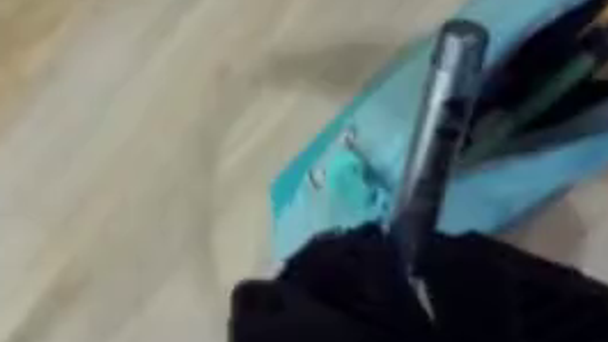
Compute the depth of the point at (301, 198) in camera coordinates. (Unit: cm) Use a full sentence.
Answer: The camera sees the point at (301, 198) at a depth of 40.4cm.
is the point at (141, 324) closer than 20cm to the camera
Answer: Nope.
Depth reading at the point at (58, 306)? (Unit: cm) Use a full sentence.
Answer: The photo places the point at (58, 306) at a depth of 46.5cm.
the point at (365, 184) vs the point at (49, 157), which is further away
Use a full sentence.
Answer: Comparing the point at (49, 157) and the point at (365, 184), the more distant object is the point at (49, 157).
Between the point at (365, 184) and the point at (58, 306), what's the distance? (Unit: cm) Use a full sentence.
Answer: The straight-line distance between the point at (365, 184) and the point at (58, 306) is 21.9cm.
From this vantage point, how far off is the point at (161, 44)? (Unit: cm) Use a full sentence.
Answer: Along the camera's viewing axis, the point at (161, 44) is 45.6cm out.
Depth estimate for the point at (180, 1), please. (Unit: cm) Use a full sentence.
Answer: Seen from the camera, the point at (180, 1) lies at a depth of 45.4cm.
